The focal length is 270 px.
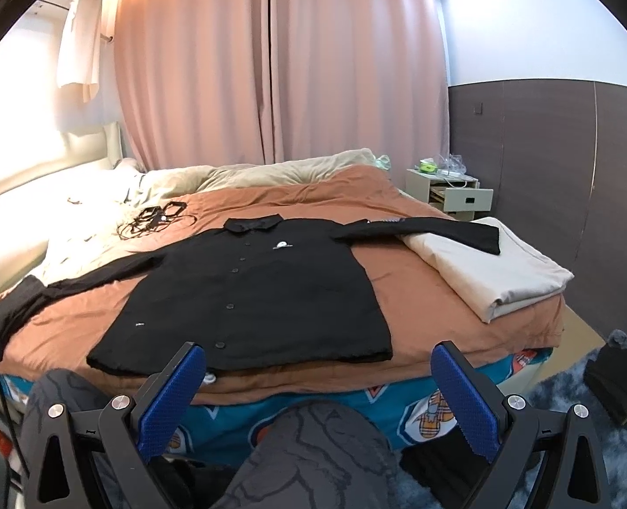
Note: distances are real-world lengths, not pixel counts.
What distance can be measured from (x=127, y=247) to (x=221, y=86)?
134.6 centimetres

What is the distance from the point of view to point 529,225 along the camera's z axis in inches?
47.48

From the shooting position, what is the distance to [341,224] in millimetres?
802

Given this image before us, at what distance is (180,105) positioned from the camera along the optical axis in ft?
5.113

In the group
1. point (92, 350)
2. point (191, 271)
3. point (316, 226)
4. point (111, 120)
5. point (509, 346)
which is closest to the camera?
point (92, 350)

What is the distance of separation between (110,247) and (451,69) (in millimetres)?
2541

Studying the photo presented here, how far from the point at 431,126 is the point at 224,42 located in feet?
5.380

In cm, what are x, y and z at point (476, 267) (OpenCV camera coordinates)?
(31.1, 2.3, 45.0)

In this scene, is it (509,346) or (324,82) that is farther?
(324,82)

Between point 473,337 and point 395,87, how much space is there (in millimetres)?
1904

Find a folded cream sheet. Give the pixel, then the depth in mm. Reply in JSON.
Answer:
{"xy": [490, 267], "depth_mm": 453}

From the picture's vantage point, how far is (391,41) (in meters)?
1.490

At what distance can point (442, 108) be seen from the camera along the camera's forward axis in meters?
1.722

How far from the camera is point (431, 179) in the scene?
1.591 metres

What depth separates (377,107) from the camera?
169.5 centimetres

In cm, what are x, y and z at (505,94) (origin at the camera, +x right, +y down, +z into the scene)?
(118.5, -101.7, 114.7)

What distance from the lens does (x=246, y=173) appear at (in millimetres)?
1378

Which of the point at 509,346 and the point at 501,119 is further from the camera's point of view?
the point at 501,119
